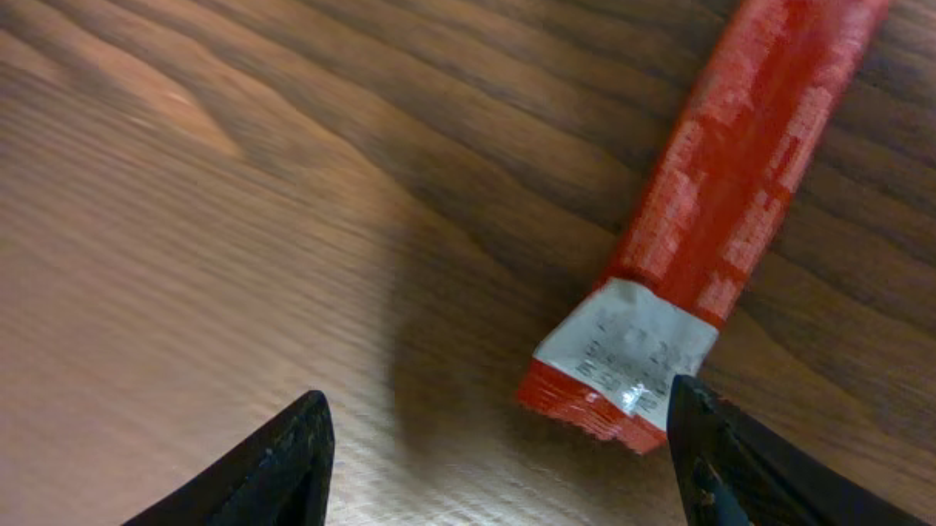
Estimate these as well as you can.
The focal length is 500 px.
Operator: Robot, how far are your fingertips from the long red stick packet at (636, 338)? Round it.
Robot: approx. 3 centimeters
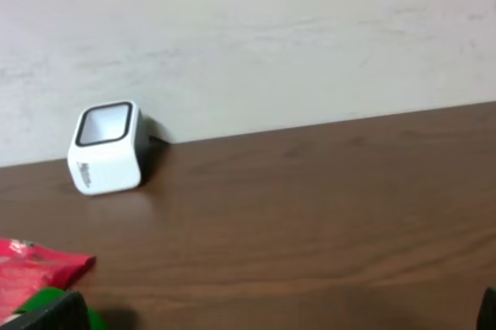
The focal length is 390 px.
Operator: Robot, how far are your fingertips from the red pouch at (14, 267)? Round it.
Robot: approx. 35 centimeters
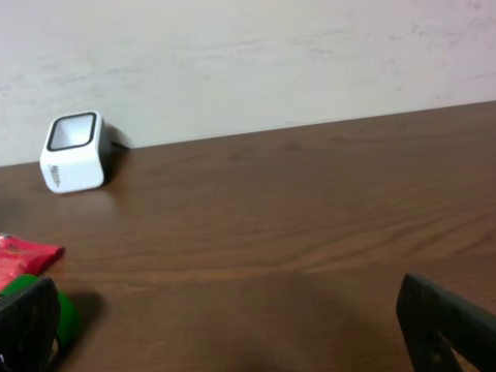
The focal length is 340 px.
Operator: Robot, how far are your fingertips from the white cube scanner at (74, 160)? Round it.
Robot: approx. 45 centimeters
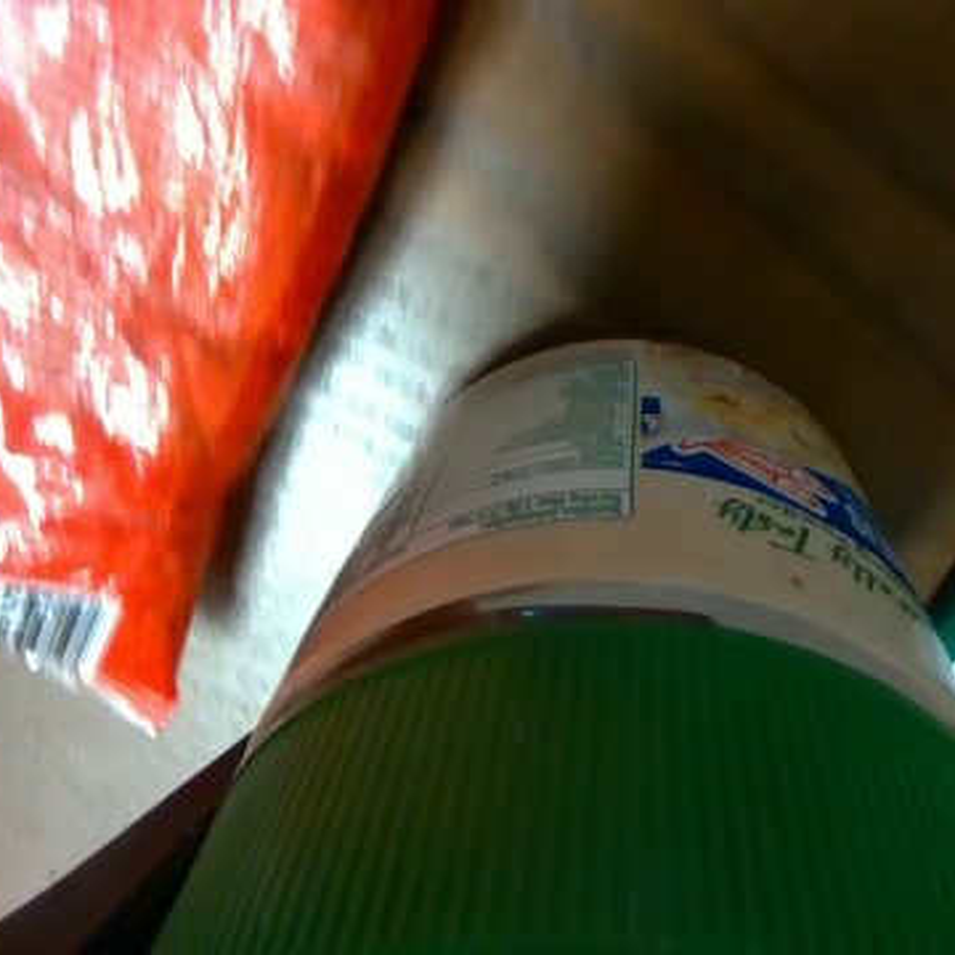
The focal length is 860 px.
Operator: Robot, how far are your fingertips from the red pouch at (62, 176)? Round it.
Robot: approx. 8 centimeters
